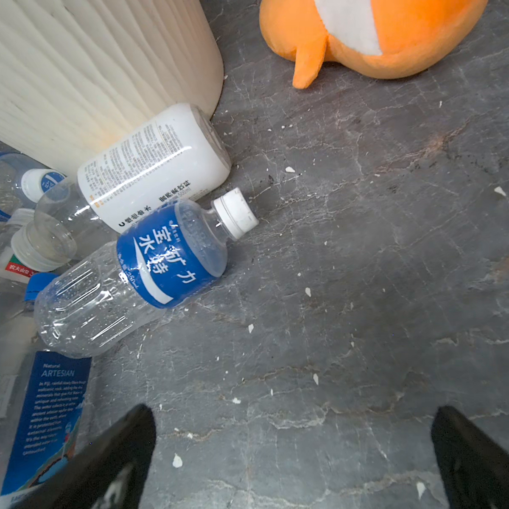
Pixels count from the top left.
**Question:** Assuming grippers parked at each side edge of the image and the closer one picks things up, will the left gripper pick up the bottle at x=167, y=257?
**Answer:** yes

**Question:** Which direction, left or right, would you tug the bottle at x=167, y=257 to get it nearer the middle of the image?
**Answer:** right

